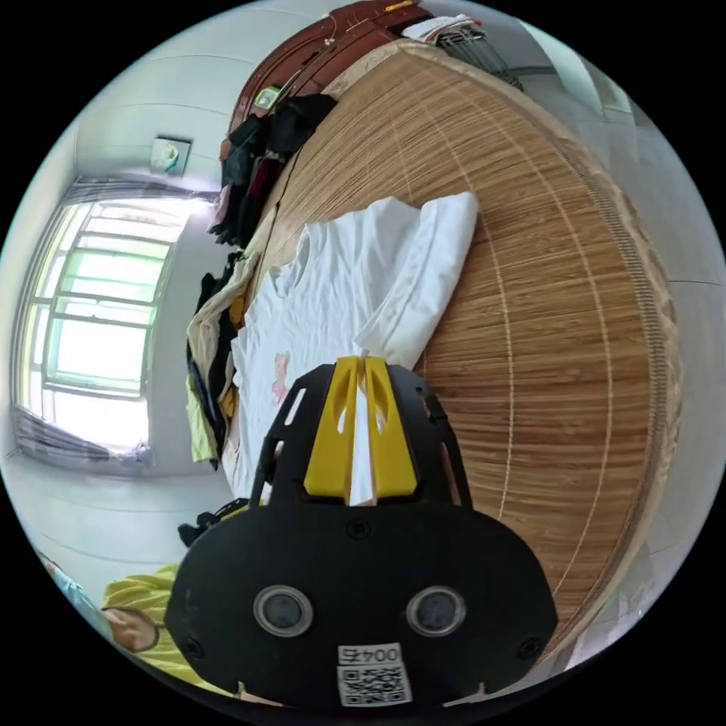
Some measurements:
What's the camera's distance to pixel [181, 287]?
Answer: 139.9 centimetres
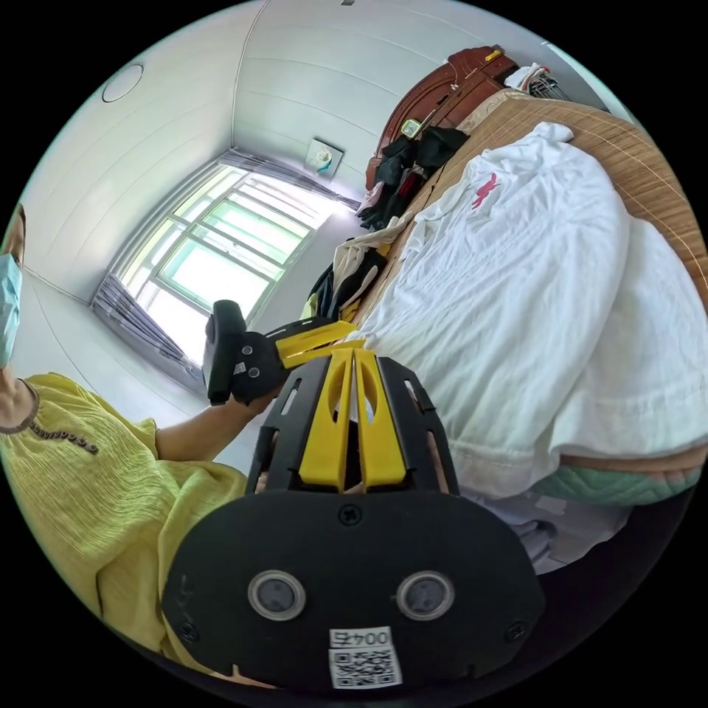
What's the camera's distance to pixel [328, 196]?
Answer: 211.2 centimetres
